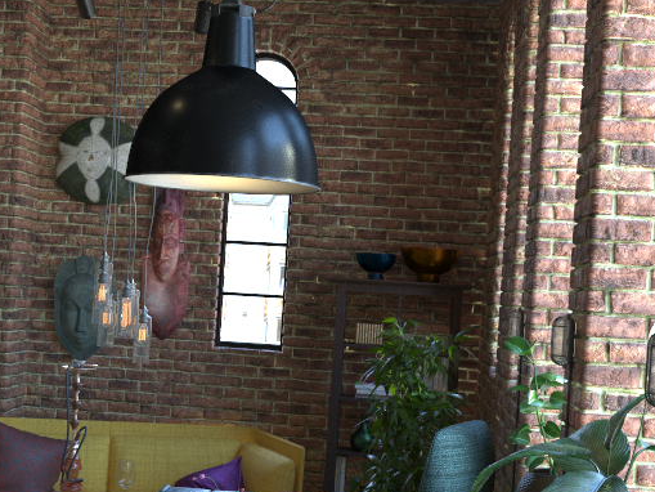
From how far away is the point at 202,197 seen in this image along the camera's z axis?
265 inches

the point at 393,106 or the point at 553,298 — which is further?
the point at 393,106

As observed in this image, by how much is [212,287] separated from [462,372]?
1.54m

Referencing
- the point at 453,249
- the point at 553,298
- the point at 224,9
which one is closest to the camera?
the point at 224,9

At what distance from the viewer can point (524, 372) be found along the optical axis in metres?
4.33

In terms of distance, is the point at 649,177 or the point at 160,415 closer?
the point at 649,177

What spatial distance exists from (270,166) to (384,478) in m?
2.90

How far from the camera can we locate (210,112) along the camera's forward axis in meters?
2.80

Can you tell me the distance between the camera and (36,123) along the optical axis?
6675mm

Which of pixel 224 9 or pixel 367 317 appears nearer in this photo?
pixel 224 9

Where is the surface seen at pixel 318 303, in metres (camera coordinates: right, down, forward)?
(-0.05, 0.34, 6.67)

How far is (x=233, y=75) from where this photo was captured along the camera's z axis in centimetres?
291

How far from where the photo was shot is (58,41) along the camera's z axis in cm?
681

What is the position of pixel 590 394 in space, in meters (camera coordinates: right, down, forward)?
(0.70, 0.40, 3.06)

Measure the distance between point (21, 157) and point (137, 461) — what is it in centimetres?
186

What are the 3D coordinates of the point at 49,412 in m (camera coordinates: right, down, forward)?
(-1.67, 1.00, 6.72)

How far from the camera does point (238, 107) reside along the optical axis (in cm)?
282

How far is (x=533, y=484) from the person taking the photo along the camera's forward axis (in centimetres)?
371

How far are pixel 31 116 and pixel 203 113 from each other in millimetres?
4073

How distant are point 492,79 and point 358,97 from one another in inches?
30.6

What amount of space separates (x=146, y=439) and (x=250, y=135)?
3.95 metres

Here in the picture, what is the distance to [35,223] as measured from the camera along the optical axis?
675 cm

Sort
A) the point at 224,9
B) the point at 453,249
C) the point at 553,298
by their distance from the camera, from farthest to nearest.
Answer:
the point at 453,249
the point at 553,298
the point at 224,9
